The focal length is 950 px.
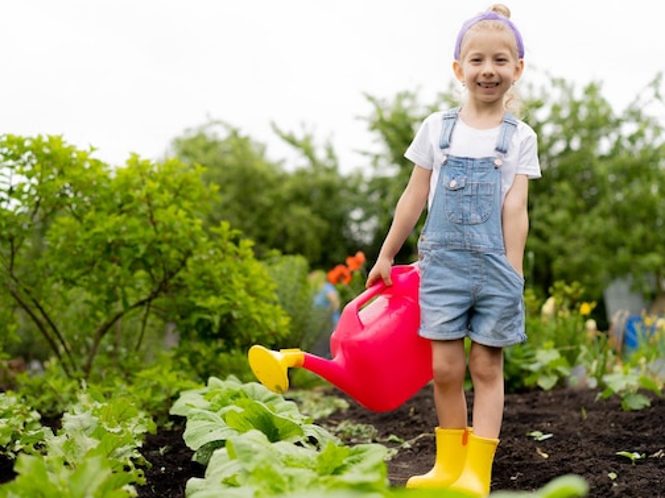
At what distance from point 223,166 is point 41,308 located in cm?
1208

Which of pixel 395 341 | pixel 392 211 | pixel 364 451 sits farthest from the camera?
pixel 392 211

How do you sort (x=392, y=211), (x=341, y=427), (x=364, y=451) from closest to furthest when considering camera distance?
1. (x=364, y=451)
2. (x=341, y=427)
3. (x=392, y=211)

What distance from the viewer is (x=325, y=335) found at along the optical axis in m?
8.02

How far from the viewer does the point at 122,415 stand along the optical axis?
3.13 metres

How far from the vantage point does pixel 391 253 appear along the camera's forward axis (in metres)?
3.13

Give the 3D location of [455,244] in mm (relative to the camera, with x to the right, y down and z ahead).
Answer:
(376, -14, 2915)

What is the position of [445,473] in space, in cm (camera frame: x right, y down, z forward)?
(36, 72, 305)

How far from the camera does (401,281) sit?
3.12m

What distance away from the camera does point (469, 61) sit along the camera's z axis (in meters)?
2.96

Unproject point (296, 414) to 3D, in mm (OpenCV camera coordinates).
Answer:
(-124, 564, 3237)

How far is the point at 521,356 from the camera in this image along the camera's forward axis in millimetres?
5750

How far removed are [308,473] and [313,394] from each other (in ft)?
13.4

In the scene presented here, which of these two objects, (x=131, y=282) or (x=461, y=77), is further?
(x=131, y=282)

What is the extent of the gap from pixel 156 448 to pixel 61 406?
35.5 inches

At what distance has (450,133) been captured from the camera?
3028 mm

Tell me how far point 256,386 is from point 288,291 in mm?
3469

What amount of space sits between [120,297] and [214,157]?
12.3 metres

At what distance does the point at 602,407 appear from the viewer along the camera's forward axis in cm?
478

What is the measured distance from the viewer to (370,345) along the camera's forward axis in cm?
301

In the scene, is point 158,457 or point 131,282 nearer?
point 158,457

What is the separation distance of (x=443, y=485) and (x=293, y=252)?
13.9 metres

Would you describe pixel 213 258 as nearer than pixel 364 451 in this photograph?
No
